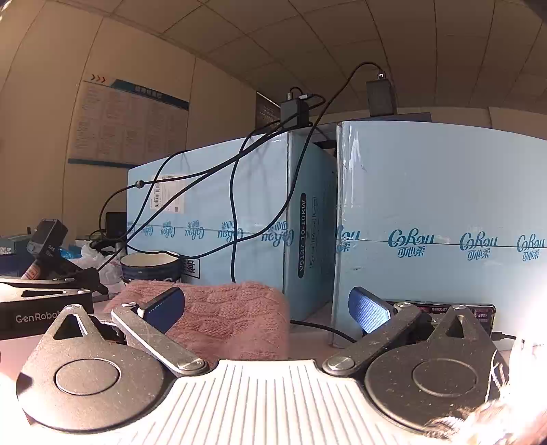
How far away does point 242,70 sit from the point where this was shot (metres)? Roughly 2.648 metres.
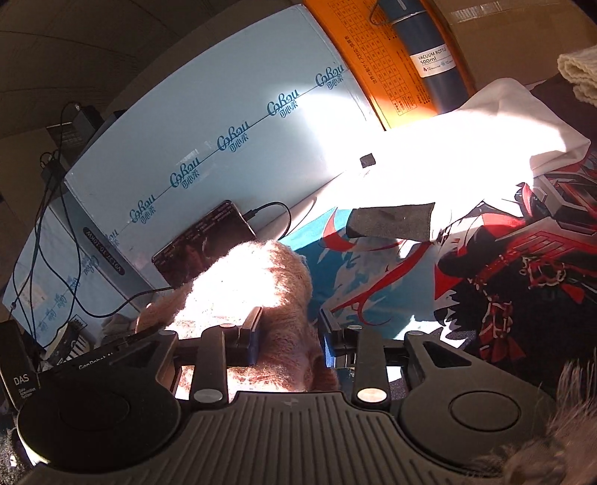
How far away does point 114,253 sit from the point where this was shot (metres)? Roughly 0.457 metres.
